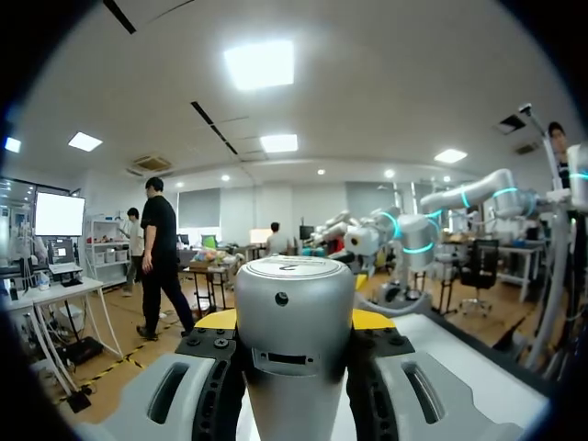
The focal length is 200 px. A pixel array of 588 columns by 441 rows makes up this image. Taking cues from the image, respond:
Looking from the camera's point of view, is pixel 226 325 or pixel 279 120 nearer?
pixel 226 325

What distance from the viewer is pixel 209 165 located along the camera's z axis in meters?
3.812

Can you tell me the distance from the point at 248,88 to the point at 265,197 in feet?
11.404

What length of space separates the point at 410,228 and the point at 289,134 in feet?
9.209

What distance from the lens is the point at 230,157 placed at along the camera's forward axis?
3.581 metres

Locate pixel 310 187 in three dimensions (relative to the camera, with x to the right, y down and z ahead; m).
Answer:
(0.331, -1.068, 5.168)

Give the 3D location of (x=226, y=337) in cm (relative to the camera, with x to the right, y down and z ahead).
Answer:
(-3.2, 4.9, 7.3)

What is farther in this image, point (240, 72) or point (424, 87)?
point (424, 87)

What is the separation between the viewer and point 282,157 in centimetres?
383.2

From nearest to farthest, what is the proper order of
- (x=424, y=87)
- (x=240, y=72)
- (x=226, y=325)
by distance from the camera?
(x=226, y=325) < (x=240, y=72) < (x=424, y=87)

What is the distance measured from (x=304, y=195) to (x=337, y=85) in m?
3.525

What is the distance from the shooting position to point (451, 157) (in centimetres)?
327.5

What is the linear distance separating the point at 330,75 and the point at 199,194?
451.6 cm

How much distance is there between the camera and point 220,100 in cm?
178.0

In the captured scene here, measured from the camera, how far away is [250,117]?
7.373ft

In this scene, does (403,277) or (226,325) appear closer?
(226,325)

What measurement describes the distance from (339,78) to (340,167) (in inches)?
108.63

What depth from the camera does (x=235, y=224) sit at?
493.2 centimetres

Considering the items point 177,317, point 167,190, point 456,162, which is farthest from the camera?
point 167,190

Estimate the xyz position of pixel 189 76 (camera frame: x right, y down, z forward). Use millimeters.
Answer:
(-1063, -1473, 1240)

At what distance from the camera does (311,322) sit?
0.214ft

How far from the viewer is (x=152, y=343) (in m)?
1.327

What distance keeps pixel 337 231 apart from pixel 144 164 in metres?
3.961
